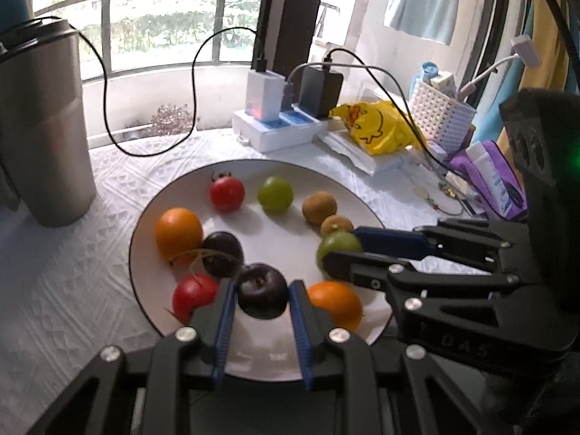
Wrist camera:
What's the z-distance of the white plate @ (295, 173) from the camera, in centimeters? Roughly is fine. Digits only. 22
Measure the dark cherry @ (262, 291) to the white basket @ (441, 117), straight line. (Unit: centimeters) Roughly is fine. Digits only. 39
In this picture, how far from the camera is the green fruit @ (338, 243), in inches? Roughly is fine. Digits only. 6
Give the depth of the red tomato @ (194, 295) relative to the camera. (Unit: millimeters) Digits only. 119
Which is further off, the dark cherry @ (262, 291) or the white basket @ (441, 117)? white basket
